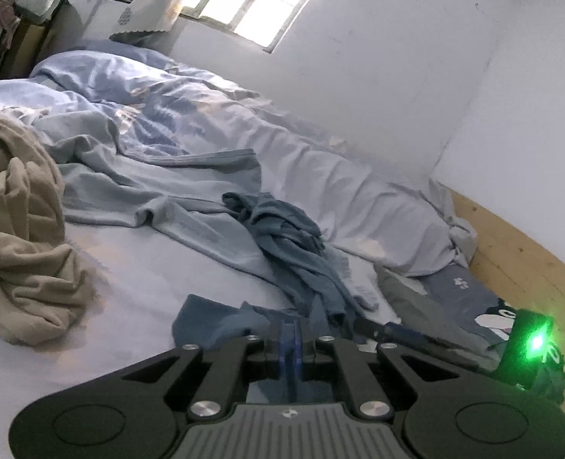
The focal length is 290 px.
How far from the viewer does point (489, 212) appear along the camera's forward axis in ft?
3.475

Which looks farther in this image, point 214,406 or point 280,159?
point 280,159

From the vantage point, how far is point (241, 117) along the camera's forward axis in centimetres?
86.0

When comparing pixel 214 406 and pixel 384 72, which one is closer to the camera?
pixel 214 406

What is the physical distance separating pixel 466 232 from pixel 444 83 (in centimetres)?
97.1

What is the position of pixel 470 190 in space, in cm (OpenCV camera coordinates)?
(97.4, -22.6, 126.0)

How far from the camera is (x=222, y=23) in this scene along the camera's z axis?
1.142 meters

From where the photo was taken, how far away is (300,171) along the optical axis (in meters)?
0.888

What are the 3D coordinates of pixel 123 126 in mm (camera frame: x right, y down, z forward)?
(-408, -275, 627)

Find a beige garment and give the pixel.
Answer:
[17,248]

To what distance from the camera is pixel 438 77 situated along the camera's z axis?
1.316 meters

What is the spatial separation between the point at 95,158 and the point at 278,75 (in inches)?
43.08

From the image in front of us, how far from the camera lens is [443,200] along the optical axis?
48.09 inches

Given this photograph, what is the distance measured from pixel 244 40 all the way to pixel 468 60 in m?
1.342

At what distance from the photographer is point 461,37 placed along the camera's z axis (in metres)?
1.210

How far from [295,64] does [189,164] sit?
931mm

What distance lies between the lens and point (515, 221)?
95.8 centimetres

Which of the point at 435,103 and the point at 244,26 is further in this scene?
the point at 435,103
